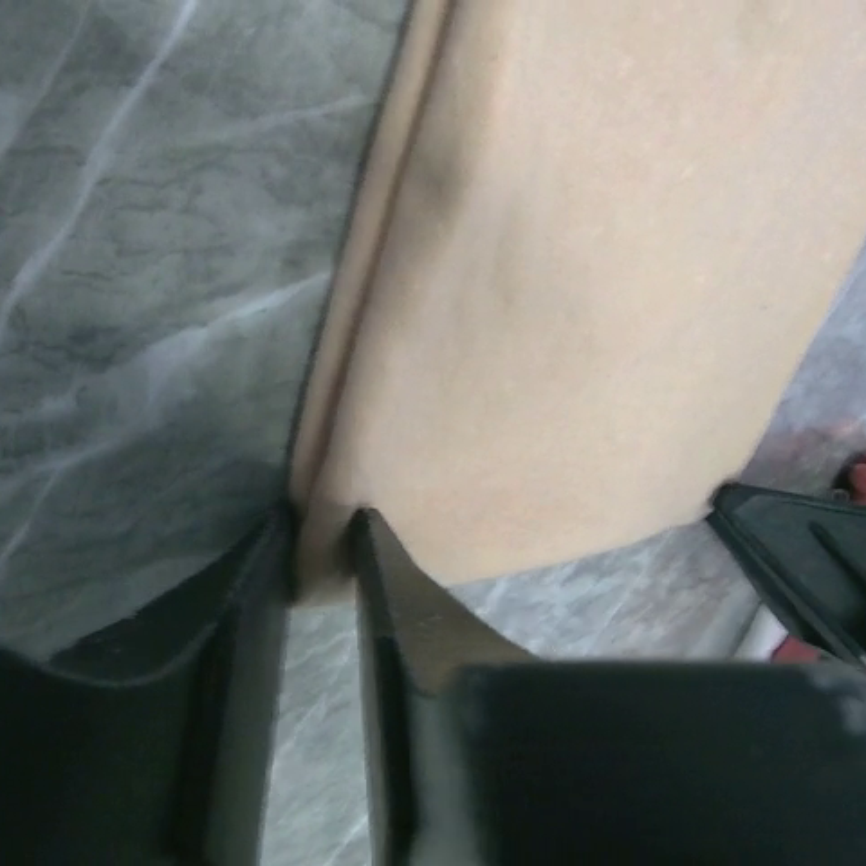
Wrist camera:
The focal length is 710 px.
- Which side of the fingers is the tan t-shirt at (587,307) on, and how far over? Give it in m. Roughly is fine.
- right: 0.06 metres
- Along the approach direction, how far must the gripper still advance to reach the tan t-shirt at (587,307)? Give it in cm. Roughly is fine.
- 6 centimetres
